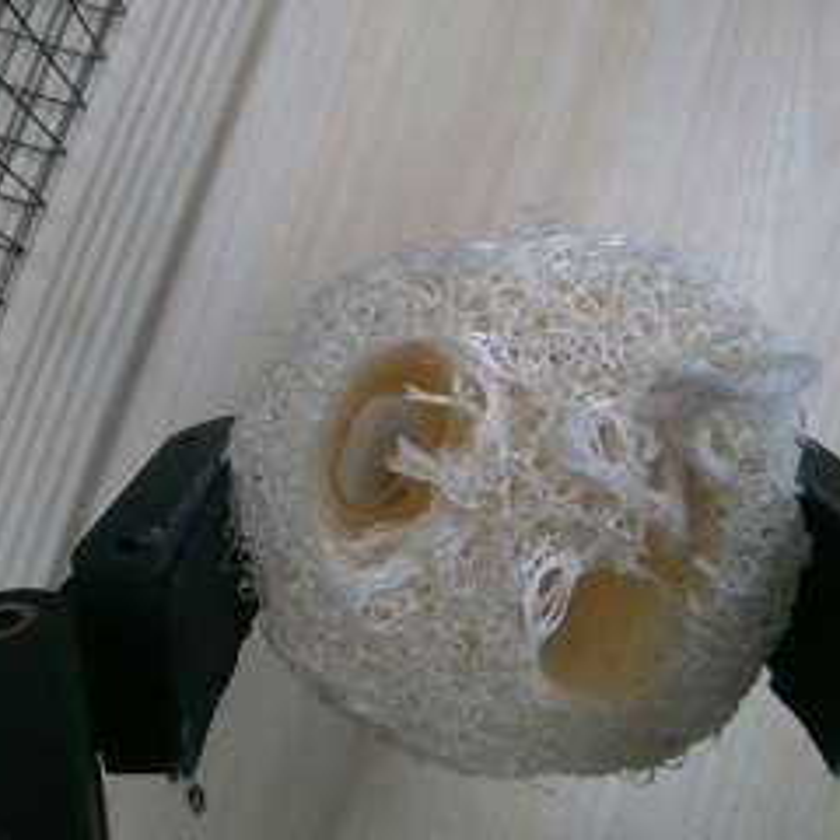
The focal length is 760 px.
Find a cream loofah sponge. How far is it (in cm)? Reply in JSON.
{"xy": [523, 428], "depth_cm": 7.7}
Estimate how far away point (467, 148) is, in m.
0.193
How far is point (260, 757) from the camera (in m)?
0.176
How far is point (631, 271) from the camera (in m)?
0.078
